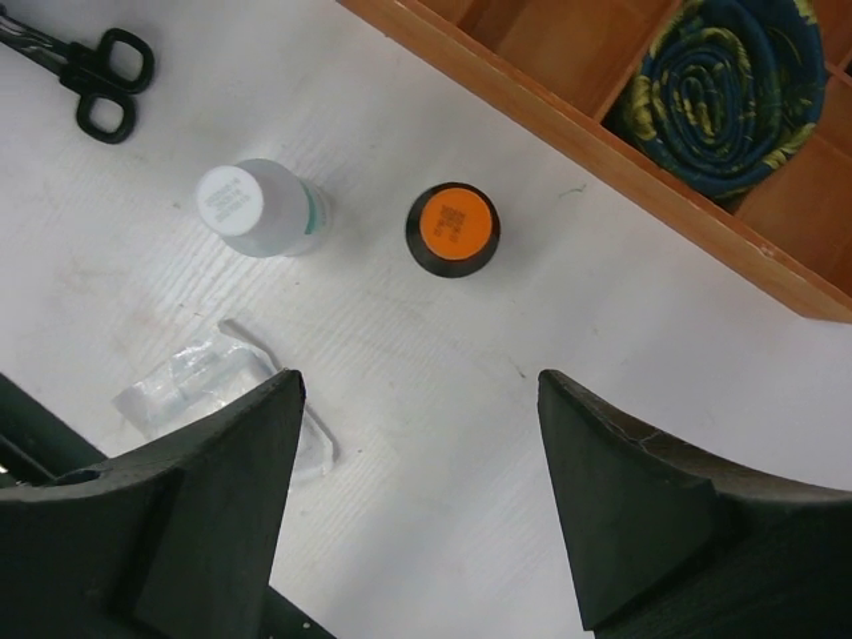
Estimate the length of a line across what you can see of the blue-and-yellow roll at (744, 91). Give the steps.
Actual size ~ 8.2 cm
Edges: (660, 32), (808, 136)
Size in the image = sqrt((808 - 660)**2 + (136 - 32)**2) = 181 px
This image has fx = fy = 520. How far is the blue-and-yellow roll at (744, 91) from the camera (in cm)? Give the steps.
Distance = focal length * actual size / size in the image = 520 * 8.2 / 181 = 23.6 cm
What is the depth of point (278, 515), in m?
0.123
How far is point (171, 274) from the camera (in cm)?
30.9
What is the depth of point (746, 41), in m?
0.246
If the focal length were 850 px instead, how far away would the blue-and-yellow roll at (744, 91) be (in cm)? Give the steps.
Distance = focal length * actual size / size in the image = 850 * 8.2 / 181 = 38.5 cm
